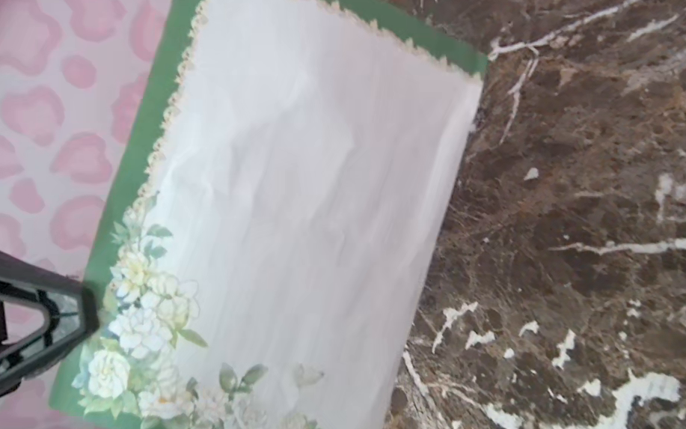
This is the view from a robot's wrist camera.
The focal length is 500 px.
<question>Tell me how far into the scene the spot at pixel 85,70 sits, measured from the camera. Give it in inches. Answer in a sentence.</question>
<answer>The spot at pixel 85,70 lies at roughly 23.4in from the camera.</answer>
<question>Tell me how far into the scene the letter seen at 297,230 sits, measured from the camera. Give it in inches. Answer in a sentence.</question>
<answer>The letter seen at 297,230 lies at roughly 7.4in from the camera.</answer>
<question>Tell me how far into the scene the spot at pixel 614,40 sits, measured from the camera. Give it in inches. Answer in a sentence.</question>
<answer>The spot at pixel 614,40 lies at roughly 13.3in from the camera.</answer>
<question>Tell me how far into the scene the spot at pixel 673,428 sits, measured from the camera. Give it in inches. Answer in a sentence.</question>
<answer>The spot at pixel 673,428 lies at roughly 8.7in from the camera.</answer>
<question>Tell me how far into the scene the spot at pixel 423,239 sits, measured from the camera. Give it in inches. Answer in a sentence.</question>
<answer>The spot at pixel 423,239 lies at roughly 8.1in from the camera.</answer>
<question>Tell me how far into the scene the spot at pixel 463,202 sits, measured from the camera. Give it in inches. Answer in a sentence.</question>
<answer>The spot at pixel 463,202 lies at roughly 14.9in from the camera.</answer>
